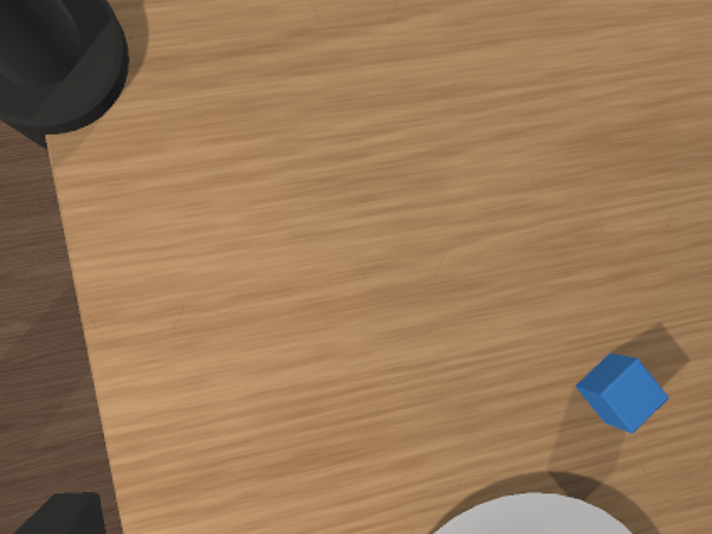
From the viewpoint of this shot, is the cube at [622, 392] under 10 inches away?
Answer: no
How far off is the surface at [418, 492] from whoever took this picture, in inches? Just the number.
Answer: 14.8
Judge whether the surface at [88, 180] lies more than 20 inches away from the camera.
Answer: no
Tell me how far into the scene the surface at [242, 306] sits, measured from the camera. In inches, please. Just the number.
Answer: 14.3
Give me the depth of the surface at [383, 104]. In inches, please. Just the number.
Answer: 15.0
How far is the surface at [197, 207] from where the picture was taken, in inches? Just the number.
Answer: 14.2
